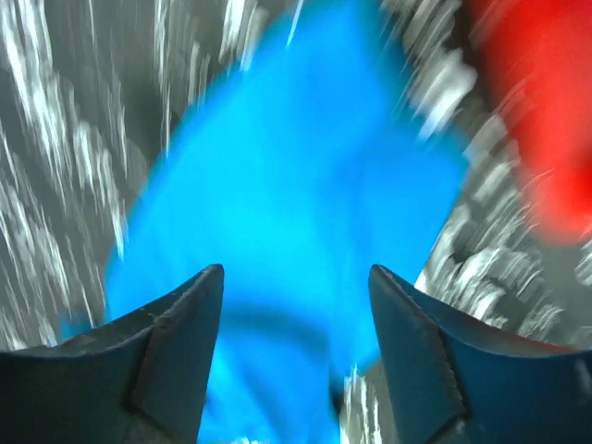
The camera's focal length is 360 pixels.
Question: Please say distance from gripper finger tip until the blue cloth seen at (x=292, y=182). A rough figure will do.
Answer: 6 in

